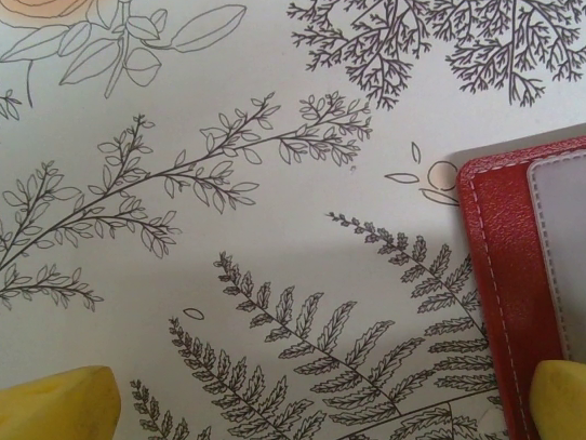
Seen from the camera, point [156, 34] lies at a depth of 0.108 m.
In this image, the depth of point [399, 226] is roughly 0.098 m.
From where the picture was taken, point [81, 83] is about 0.109 m away.
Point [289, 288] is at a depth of 0.100 m.
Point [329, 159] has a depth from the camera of 0.101 m.
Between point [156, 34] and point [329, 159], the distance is 0.054 m.
